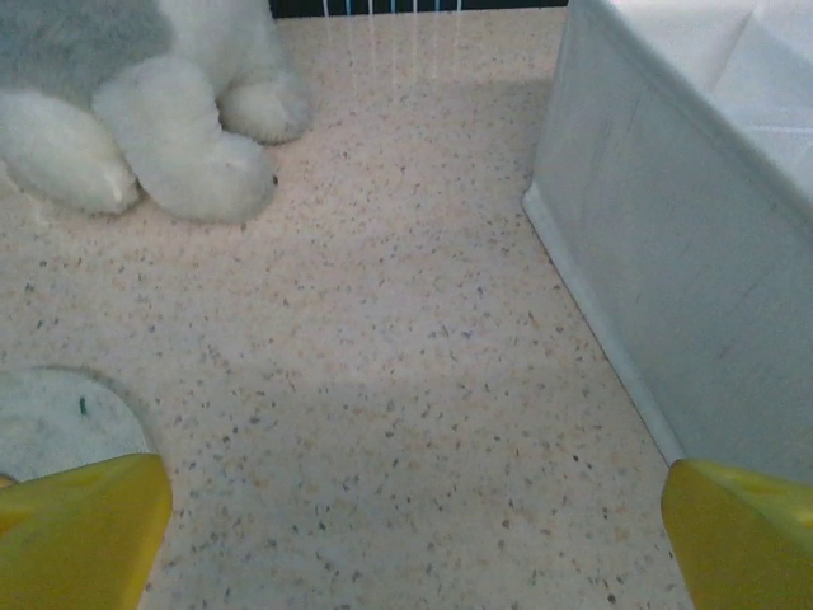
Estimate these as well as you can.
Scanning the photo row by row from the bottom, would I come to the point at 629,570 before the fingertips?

yes

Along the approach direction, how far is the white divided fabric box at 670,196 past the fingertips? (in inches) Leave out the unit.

3.5

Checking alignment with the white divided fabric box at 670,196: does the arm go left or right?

right

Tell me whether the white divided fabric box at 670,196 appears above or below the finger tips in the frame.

above

